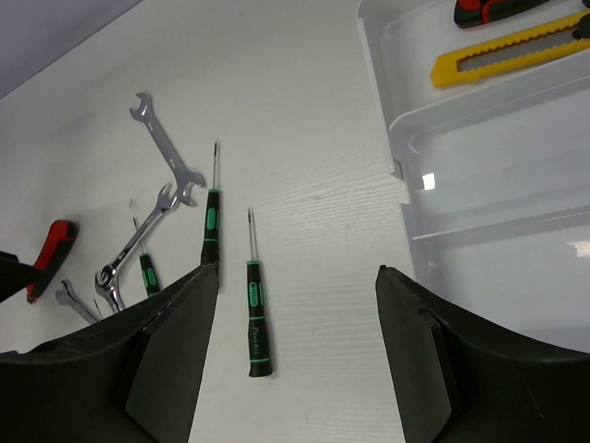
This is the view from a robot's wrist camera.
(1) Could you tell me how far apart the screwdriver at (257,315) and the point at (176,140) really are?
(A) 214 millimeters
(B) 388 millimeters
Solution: A
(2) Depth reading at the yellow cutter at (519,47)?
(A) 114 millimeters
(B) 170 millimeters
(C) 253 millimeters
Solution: C
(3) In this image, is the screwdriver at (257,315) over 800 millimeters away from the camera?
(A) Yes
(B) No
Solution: B
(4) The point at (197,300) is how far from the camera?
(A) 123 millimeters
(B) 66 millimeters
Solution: A
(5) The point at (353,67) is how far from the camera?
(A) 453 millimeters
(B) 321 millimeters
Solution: B
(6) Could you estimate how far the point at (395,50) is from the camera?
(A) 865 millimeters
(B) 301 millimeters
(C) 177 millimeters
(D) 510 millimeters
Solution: B
